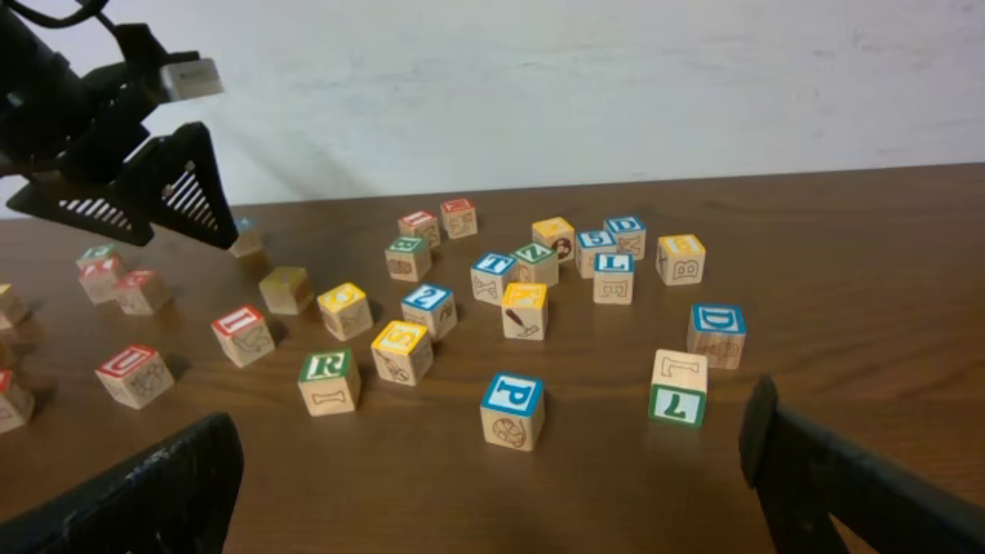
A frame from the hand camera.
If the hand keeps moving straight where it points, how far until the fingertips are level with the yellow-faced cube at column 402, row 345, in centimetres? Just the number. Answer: 21.0
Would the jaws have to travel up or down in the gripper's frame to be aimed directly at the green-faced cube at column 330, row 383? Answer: down
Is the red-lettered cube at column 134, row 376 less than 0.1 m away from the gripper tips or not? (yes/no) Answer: no
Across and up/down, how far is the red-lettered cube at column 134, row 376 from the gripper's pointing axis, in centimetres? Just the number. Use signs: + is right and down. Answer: -24.3, 13.3
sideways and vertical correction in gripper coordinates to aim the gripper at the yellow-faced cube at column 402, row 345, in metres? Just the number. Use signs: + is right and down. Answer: -0.058, 0.109
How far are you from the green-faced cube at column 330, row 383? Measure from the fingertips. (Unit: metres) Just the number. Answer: 0.244
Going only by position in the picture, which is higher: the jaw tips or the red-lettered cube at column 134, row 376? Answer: the red-lettered cube at column 134, row 376
